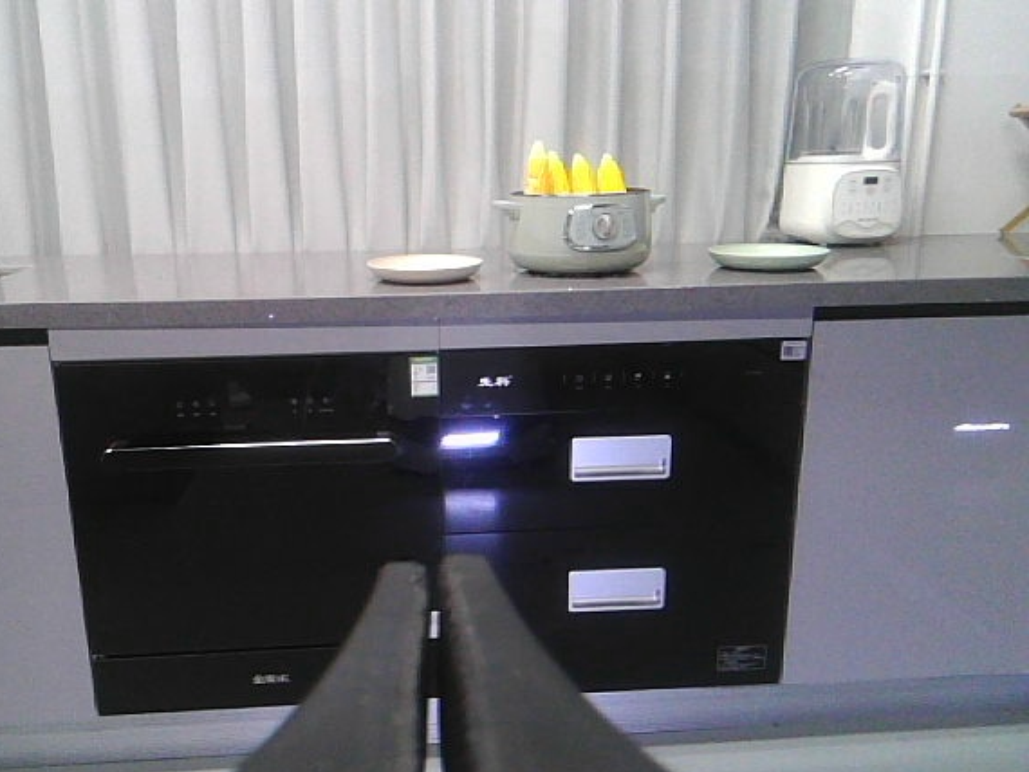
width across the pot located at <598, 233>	0.12 meters
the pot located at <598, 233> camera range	1.43 meters
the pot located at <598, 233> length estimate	0.23 meters
